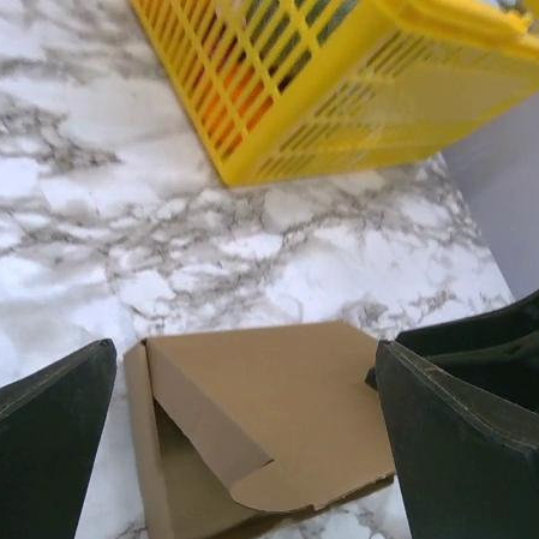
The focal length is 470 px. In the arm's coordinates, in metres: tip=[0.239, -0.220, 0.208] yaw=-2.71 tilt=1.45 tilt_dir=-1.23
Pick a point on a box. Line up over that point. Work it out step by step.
Box: pixel (258, 429)
Spot straight below the gripper: (81, 460)
Gap right in the picture ≈ 0.050 m
Gap up in the picture ≈ -0.002 m
Picture right, in the arm's axes = (cos(yaw), sin(yaw)) = (cos(-2.71), sin(-2.71)) = (-0.908, -0.418)
Picture up, in the arm's axes = (-sin(yaw), cos(yaw)) = (0.418, -0.908)
Move = gap right * picture right + gap up * picture up = 0.050 * (-0.908, -0.418) + (-0.002) * (0.418, -0.908) = (-0.046, -0.019) m
Goal = tip + move = (0.239, -0.220) + (-0.046, -0.019) = (0.193, -0.239) m
Length of the move = sqrt((-0.046)^2 + (-0.019)^2) = 0.050 m
Already lined up (within 0.02 m)? 0.050 >= 0.02, so no
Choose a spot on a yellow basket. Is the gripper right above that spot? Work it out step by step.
Yellow basket: pixel (297, 89)
Spot straight below the gripper: (81, 460)
Gap right in the picture ≈ 0.068 m
Gap up in the picture ≈ 0.238 m
Picture right, in the arm's axes = (cos(yaw), sin(yaw)) = (cos(-2.71), sin(-2.71)) = (-0.908, -0.418)
Picture up, in the arm's axes = (-sin(yaw), cos(yaw)) = (0.418, -0.908)
Move = gap right * picture right + gap up * picture up = 0.068 * (-0.908, -0.418) + 0.238 * (0.418, -0.908) = (0.038, -0.245) m
Goal = tip + move = (0.239, -0.220) + (0.038, -0.245) = (0.277, -0.465) m
Length of the move = sqrt(0.038^2 + (-0.245)^2) = 0.248 m
Lined up (within 0.02 m)? 0.248 >= 0.02, so no
